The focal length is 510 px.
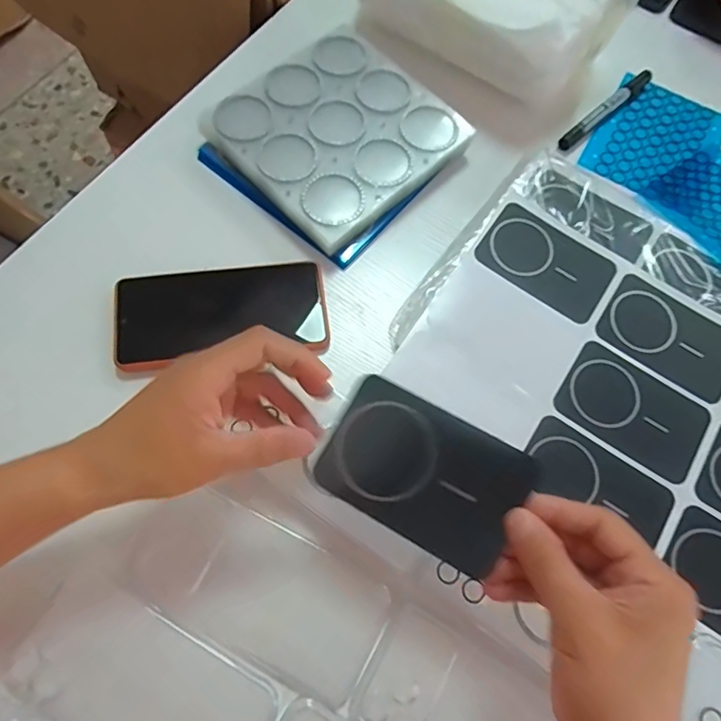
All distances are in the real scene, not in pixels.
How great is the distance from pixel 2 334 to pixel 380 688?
0.402 metres

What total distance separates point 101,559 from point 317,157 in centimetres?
34.8

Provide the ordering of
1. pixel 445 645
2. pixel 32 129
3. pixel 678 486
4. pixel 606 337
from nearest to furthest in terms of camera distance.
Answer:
pixel 445 645 → pixel 678 486 → pixel 606 337 → pixel 32 129

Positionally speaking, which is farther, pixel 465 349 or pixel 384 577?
pixel 465 349

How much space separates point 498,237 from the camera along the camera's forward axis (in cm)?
43.4

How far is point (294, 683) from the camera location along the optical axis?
1.057ft

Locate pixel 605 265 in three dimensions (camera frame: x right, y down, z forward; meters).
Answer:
(0.208, -0.081, 0.433)

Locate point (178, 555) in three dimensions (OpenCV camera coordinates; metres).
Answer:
(-0.121, 0.129, 0.338)

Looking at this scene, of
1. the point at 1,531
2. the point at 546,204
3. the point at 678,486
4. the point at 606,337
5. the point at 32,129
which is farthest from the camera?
the point at 32,129

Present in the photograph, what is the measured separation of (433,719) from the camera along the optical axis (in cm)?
31.5

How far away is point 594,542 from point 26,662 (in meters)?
0.342

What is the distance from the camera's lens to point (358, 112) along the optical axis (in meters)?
0.456

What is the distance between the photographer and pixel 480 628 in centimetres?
32.3

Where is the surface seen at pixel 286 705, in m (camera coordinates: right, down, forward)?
(-0.046, 0.215, 0.318)

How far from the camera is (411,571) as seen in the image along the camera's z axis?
0.338 metres

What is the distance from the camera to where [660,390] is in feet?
1.306

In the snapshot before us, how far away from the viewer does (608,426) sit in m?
0.388

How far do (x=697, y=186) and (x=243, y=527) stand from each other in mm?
507

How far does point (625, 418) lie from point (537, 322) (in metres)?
0.099

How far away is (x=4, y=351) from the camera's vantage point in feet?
1.427

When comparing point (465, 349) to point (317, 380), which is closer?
point (317, 380)

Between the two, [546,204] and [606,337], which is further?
[546,204]

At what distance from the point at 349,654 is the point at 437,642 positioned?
57 millimetres
